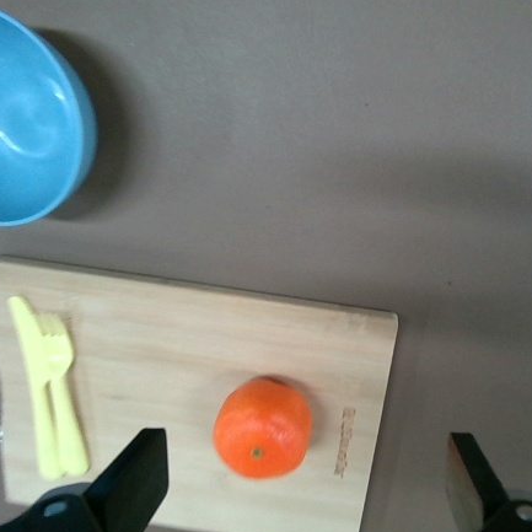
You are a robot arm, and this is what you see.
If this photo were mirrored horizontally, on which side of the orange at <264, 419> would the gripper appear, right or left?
left

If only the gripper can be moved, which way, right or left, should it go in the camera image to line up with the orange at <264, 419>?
left

